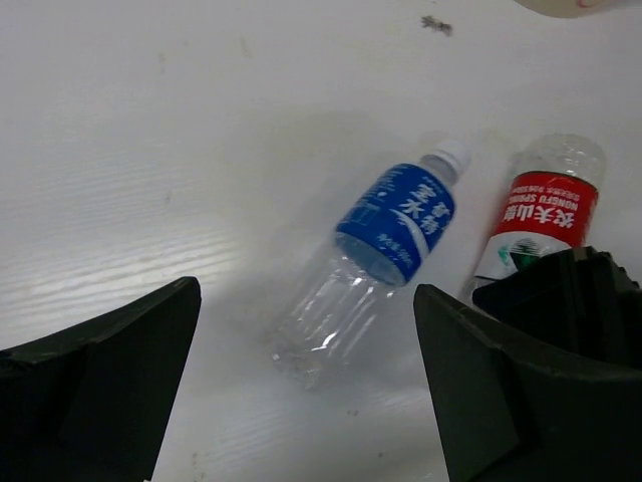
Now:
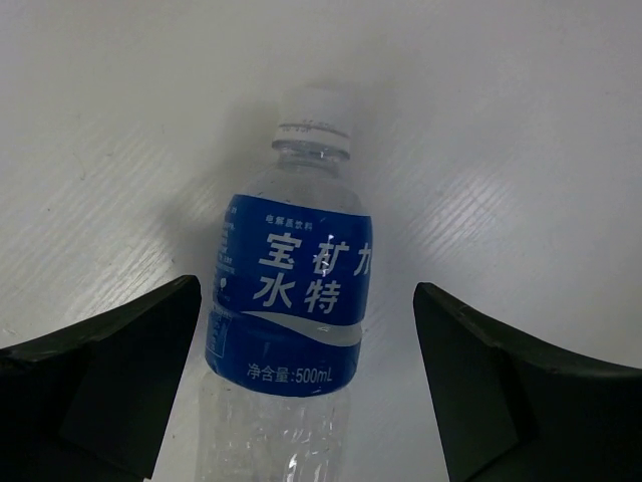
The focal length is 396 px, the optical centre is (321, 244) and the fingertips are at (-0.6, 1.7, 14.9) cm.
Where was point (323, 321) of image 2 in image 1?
[424, 236]
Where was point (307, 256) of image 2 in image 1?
[432, 200]
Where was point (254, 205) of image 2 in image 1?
[416, 169]
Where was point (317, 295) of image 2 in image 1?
[428, 222]
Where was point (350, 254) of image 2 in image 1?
[447, 217]
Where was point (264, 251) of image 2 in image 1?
[415, 189]
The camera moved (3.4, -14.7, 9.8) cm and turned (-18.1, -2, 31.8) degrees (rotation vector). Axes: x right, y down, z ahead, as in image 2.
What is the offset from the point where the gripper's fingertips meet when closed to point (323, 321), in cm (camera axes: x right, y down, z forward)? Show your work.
In image 1: (424, 236)
Lens distortion: small
Without the rotation = (424, 236) rotated by (18.1, 2, -31.8) degrees = (390, 48)
Parallax in y = 48 - 321 = -273 px
Pixels from centre = 48 - 244 = -196 px
Depth = (focal length * move down - pixels from centre * move ahead) / parallax = (396 * (-14.7) - (-196) * 9.8) / (-273) = (-5821.2 - (-1920.8)) / (-273) = -3900.4 / (-273) = 14.3 cm
Right of the camera = (x - centre x) * depth / focal length = (323 - 321) * 14.3 / 396 = 0.1 cm
Down from the camera = (y - centre y) * depth / focal length = (321 - 244) * 14.3 / 396 = 2.8 cm
From the fingertips = (right, down, depth) - fingertips = (0.1, 2.8, 14.3) - (-0.6, 1.7, 14.9) = (0.7, 1.1, -0.6) cm
Would the fingertips close on that exact spot? yes
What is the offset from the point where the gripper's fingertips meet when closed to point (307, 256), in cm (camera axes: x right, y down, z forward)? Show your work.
In image 1: (432, 200)
Lens distortion: small
Without the rotation = (432, 200) rotated by (18.1, 2, -31.8) degrees = (378, 4)
Parallax in y = 4 - 256 = -252 px
Pixels from centre = 4 - 244 = -240 px
Depth = (focal length * move down - pixels from centre * move ahead) / parallax = (396 * (-14.7) - (-240) * 9.8) / (-252) = (-5821.2 - (-2352)) / (-252) = -3469.2 / (-252) = 13.8 cm
Right of the camera = (x - centre x) * depth / focal length = (307 - 321) * 13.8 / 396 = -0.5 cm
Down from the camera = (y - centre y) * depth / focal length = (256 - 244) * 13.8 / 396 = 0.4 cm
From the fingertips = (right, down, depth) - fingertips = (-0.5, 0.4, 13.8) - (-0.6, 1.7, 14.9) = (0.1, -1.3, -1.1) cm
Would the fingertips close on that exact spot? maybe
